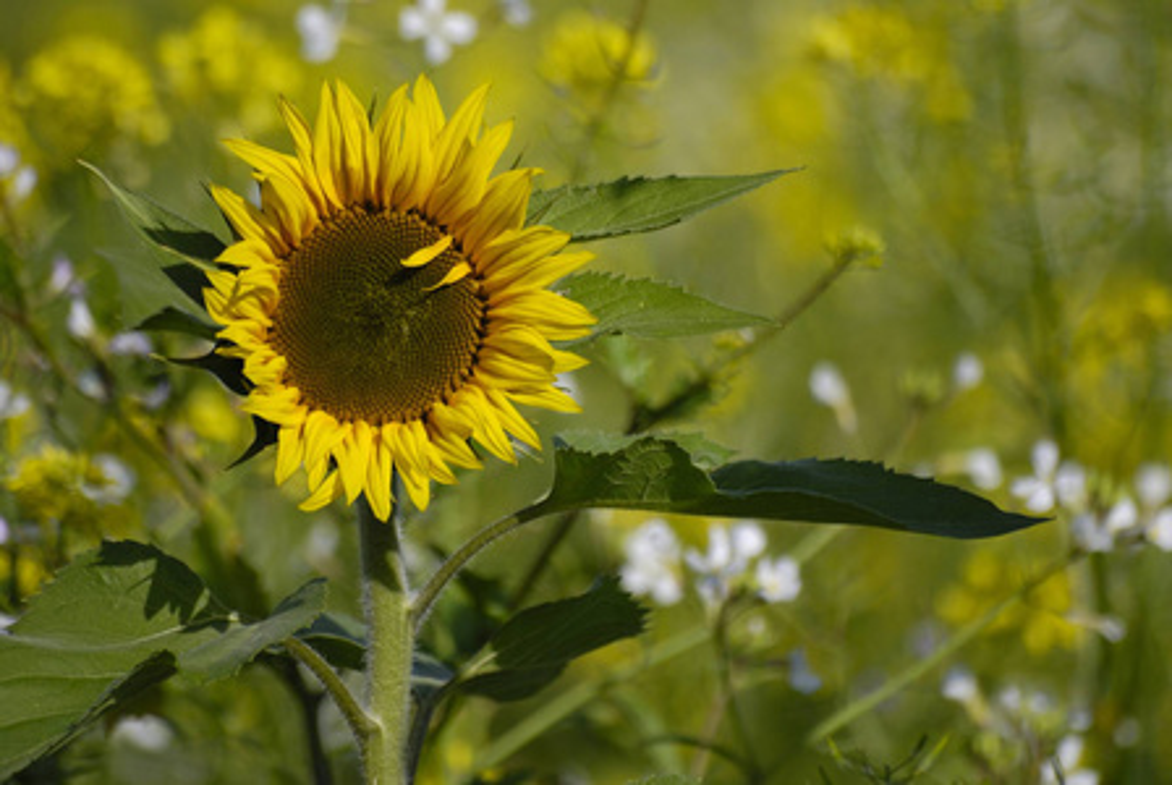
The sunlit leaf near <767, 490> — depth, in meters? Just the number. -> 0.648
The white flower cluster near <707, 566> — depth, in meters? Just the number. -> 0.978
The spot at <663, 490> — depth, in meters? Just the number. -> 0.666
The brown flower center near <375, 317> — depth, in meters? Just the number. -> 0.715
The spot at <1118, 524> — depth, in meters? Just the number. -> 0.979
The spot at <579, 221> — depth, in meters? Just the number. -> 0.702
